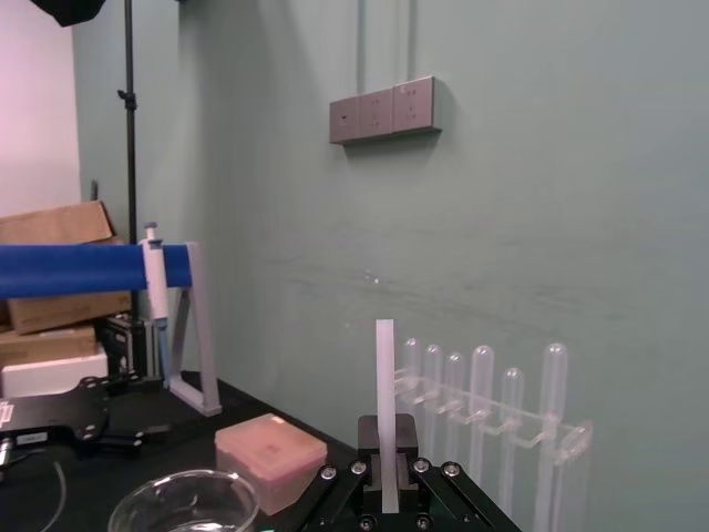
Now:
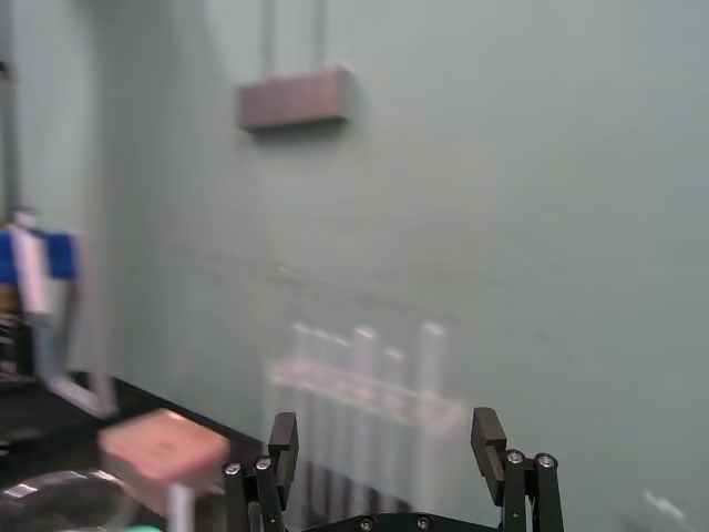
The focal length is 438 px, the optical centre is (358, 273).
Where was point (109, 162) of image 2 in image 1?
[210, 178]
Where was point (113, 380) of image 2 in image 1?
[217, 381]
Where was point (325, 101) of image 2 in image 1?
[417, 112]
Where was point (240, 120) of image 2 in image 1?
[332, 135]
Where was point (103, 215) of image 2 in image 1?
[205, 227]
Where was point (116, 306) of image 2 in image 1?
[215, 311]
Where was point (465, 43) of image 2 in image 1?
[569, 44]
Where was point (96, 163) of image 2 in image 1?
[200, 179]
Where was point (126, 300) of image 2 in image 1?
[224, 306]
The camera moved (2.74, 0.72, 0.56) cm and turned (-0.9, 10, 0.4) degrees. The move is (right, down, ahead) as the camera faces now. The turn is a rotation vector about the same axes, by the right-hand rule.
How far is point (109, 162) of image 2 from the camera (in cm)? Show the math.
Same point in image 1: (210, 178)
Lens distortion: small
Corrected for the turn = (210, 178) rotated by (0.9, -10, -0.4) degrees = (117, 164)
Parallax in x = 117 - 109 = 8 px, too small to triangulate
Estimated depth ≈ 129.6 cm
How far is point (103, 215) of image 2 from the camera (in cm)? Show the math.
Same point in image 1: (205, 227)
Lens distortion: small
Corrected for the turn = (205, 227) rotated by (0.9, -10, -0.4) degrees = (112, 217)
Parallax in x = 112 - 103 = 9 px, too small to triangulate
Estimated depth ≈ 134.2 cm
